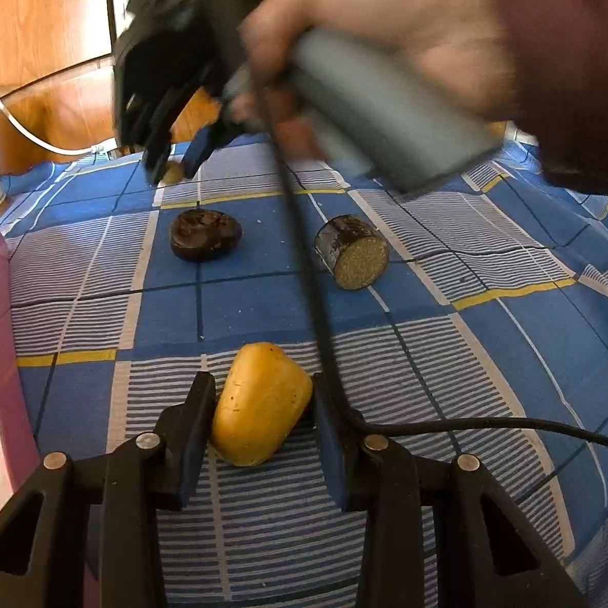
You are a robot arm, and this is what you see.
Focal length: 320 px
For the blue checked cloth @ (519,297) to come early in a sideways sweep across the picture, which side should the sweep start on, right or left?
right
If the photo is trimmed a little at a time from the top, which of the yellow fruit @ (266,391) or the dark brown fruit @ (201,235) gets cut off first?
the dark brown fruit
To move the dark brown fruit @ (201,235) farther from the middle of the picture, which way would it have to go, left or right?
left
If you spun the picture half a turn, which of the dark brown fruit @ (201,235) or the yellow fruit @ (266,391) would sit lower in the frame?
the dark brown fruit
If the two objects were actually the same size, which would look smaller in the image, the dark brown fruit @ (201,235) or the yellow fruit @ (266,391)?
the dark brown fruit
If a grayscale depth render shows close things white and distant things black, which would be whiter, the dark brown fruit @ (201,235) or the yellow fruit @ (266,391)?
the yellow fruit
